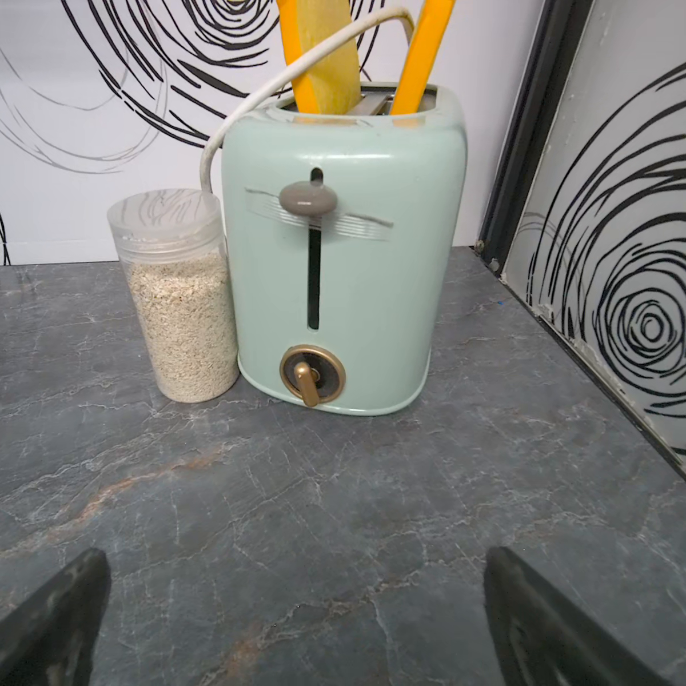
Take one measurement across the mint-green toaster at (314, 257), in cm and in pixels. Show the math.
Real span ≈ 11.8 cm
Edge pixels: (229, 264), (450, 246)
Span in the image = √((450 − 229)² + (264 − 246)²) = 222 px
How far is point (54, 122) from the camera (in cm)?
42.5
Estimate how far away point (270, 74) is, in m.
0.42
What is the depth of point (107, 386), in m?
0.29
